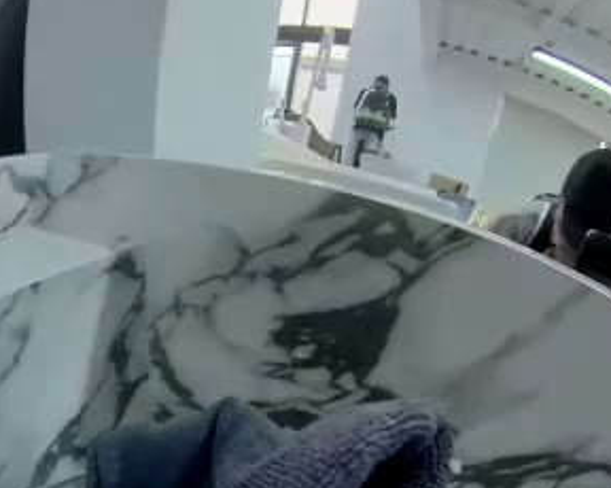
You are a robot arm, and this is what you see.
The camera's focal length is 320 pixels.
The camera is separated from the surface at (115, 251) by 132 millimetres.
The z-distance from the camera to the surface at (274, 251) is 127 millimetres.
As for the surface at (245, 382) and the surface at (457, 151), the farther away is the surface at (457, 151).
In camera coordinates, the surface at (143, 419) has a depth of 164 millimetres.
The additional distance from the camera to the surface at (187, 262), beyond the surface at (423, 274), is 31 millimetres.
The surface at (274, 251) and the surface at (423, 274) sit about 55 millimetres from each other.
